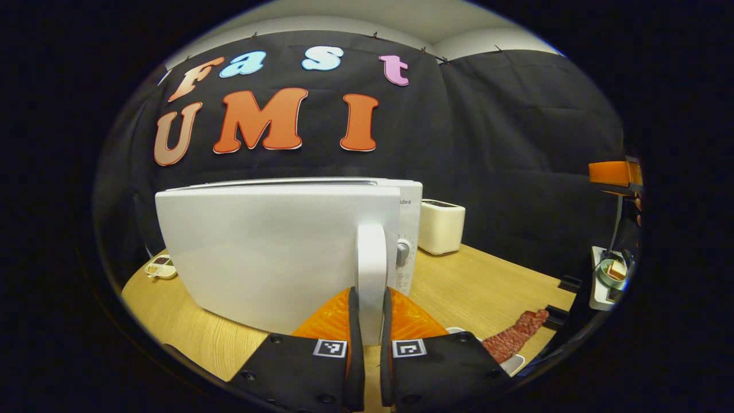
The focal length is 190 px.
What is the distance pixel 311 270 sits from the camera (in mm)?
149

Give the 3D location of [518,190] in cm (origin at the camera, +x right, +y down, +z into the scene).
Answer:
(72.0, -10.6, 64.6)

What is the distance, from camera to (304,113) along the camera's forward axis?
24.07 inches

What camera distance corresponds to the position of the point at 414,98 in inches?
31.19

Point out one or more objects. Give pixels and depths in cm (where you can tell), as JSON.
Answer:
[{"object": "plate", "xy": [515, 365]}, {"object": "door handle", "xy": [371, 269], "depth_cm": 11.9}]

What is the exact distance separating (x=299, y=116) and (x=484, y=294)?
0.874 metres

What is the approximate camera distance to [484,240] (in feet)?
2.681

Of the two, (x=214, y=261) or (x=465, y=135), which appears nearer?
(x=214, y=261)

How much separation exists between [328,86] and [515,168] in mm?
963

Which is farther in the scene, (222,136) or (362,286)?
(222,136)

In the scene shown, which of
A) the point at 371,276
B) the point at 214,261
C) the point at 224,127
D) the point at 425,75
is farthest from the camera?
the point at 425,75

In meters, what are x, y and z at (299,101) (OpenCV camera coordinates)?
(-0.272, -0.499, 0.587)

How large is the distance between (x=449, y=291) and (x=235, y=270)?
15.24 inches

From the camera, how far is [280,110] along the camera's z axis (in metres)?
0.567

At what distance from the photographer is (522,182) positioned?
623 mm

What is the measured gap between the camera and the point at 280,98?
550 millimetres

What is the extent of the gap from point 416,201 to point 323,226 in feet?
0.472

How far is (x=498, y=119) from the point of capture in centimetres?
67.6
